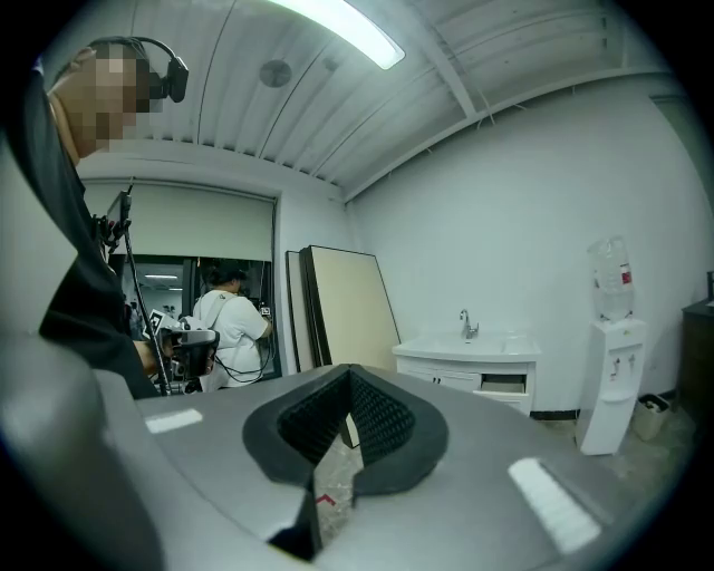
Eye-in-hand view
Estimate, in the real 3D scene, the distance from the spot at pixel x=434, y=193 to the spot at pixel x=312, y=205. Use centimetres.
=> 154.9 cm.
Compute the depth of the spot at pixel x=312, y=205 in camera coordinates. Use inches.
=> 86.1 in.
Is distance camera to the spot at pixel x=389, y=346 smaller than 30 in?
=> No.
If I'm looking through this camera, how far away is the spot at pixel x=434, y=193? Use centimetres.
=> 159.1 cm.
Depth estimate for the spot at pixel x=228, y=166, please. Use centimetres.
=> 142.9 cm.
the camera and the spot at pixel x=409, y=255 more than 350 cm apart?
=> No.
